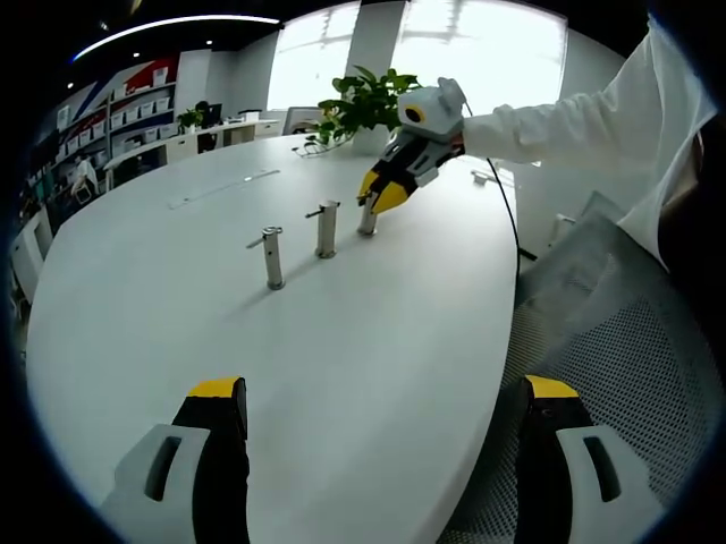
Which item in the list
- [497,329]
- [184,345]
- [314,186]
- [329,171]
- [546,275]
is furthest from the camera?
[329,171]

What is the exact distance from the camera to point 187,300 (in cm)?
18.6

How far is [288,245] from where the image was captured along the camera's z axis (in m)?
0.29

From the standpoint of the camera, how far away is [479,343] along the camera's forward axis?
0.21m

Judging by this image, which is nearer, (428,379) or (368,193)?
(428,379)

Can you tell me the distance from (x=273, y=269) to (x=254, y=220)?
163 mm

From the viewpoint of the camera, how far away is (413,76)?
604 mm

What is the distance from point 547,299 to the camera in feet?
0.81

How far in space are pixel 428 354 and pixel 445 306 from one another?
0.07m

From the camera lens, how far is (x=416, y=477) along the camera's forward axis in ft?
0.37

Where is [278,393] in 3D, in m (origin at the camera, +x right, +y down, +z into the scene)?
(-0.071, 0.084, 0.146)

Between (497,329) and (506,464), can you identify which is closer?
(506,464)

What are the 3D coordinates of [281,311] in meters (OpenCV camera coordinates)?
(-0.088, 0.032, 0.205)

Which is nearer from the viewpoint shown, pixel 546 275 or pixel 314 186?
pixel 546 275

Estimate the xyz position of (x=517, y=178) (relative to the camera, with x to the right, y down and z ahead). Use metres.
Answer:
(1.317, -0.928, 1.863)

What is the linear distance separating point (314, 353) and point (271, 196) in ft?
1.11

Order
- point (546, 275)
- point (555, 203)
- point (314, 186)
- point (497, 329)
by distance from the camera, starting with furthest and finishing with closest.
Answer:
point (555, 203) > point (314, 186) > point (546, 275) > point (497, 329)

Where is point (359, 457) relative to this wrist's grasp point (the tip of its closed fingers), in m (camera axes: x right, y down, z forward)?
(-0.016, 0.058, 0.006)

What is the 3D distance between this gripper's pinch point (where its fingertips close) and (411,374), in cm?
7.0

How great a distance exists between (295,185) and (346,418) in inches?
17.94

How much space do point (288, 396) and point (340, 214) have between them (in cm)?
29.3

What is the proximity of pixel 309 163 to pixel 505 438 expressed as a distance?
721 millimetres

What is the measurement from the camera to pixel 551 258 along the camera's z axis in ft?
0.89

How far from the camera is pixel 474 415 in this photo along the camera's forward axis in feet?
0.51

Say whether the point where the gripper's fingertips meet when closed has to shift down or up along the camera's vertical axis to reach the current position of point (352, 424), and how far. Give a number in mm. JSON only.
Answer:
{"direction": "down", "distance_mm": 42}

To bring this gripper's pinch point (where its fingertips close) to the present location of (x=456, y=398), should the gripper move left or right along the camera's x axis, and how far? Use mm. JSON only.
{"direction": "right", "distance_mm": 58}

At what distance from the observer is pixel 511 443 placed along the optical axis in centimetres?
13.7
